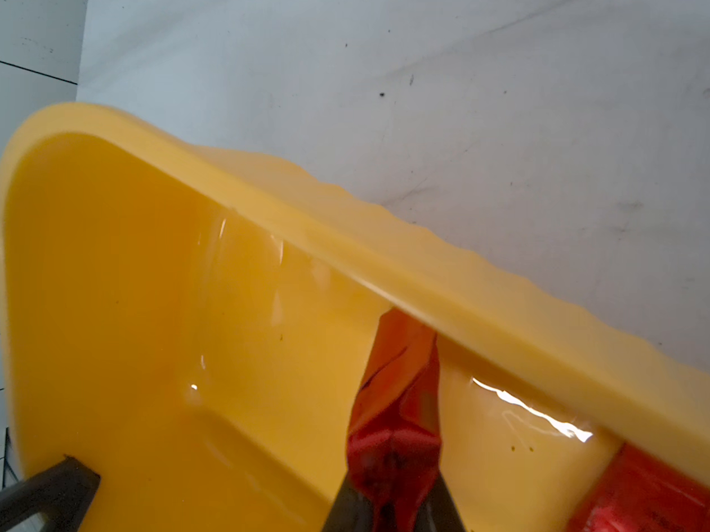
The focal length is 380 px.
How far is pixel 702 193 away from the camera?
0.330 feet

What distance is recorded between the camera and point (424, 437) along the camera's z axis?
0.07 metres

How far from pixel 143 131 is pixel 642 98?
0.14m

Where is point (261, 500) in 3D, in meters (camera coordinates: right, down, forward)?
(-0.040, 0.098, 0.174)

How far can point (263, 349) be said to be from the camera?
17.8 centimetres

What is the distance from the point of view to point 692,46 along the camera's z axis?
0.10 meters

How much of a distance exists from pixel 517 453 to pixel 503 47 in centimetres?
13.6

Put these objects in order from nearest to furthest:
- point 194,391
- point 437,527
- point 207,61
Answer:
point 437,527 < point 194,391 < point 207,61

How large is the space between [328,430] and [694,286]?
0.14 meters

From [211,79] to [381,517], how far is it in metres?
0.22

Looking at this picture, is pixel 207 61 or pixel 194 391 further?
pixel 207 61

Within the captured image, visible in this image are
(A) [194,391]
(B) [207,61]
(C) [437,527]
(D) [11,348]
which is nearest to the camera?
(C) [437,527]

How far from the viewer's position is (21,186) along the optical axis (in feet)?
0.34

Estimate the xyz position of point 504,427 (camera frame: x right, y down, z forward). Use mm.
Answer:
(55, 55, 133)

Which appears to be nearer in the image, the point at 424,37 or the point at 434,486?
the point at 434,486

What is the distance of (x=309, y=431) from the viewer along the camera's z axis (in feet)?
0.56

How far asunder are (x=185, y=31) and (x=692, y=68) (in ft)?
0.81

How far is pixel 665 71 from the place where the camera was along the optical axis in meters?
0.10

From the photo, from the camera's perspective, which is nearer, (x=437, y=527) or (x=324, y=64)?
(x=437, y=527)

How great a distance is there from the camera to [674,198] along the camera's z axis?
0.342 feet

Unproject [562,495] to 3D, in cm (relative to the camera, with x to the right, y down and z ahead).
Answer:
(7.2, 7.4, 12.2)

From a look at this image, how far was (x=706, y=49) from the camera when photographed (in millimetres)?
99

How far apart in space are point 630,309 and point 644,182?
0.04 meters
